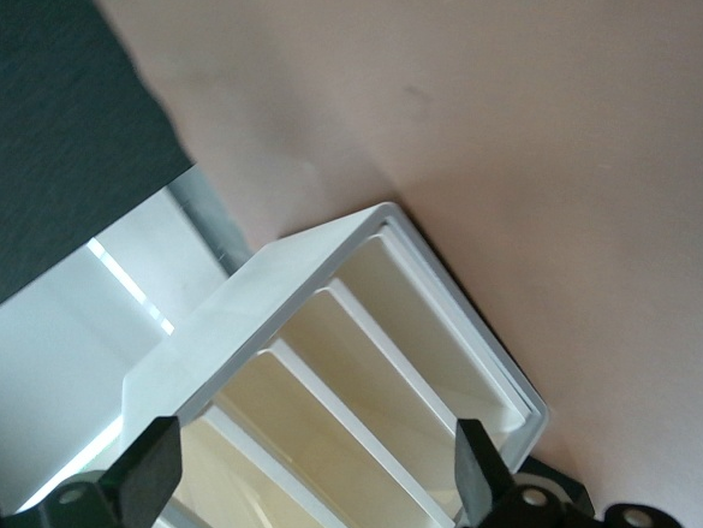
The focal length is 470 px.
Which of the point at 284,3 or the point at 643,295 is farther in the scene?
the point at 284,3

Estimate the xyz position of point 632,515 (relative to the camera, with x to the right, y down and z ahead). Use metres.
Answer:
(0.058, 0.052, 0.096)

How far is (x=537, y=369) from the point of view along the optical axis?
434mm

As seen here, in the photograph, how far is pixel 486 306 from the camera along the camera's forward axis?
422 millimetres

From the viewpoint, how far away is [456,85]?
0.280 meters

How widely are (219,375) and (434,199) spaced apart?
210 millimetres

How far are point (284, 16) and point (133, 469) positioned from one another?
13.05 inches

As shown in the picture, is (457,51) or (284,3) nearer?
(457,51)

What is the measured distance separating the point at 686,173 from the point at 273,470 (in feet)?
1.038

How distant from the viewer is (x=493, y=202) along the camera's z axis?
1.067 ft

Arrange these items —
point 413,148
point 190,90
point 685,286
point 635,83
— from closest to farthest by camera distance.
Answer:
point 635,83, point 685,286, point 413,148, point 190,90

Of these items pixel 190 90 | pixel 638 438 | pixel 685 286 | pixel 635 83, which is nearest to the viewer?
pixel 635 83

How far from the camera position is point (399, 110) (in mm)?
329

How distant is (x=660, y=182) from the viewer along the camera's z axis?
23.1cm

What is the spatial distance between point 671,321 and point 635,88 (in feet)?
0.501

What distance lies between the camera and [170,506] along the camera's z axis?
0.310 metres

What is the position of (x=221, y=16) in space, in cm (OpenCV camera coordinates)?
(-11.3, -21.6, 40.5)

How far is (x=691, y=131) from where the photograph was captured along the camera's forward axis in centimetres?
20.6

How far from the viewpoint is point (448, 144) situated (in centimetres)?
31.9

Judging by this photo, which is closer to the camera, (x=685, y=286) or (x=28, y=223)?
(x=685, y=286)

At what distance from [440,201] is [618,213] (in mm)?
134

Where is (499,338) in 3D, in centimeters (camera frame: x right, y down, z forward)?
(14.2, 7.2, 44.7)

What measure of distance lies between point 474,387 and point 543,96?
1.088 feet
